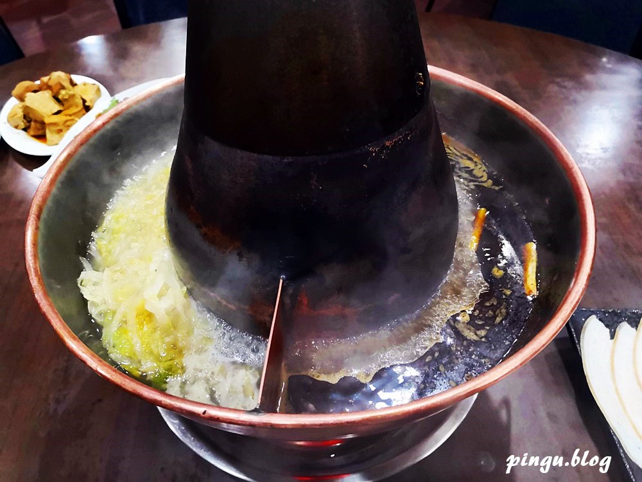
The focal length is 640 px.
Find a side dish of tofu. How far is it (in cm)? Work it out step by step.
Location: (51, 106)
Edges: (7, 121), (99, 89)
Apparent span = sqrt((99 - 7)**2 + (121 - 89)**2) = 97 px
Actual span ~ 11.3 cm
Distance from the camera = focal length * actual span / apparent span = 640 * 11.3 / 97 = 74.6 cm
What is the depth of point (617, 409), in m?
0.473
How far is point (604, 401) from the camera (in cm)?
47.5
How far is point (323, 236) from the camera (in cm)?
39.9
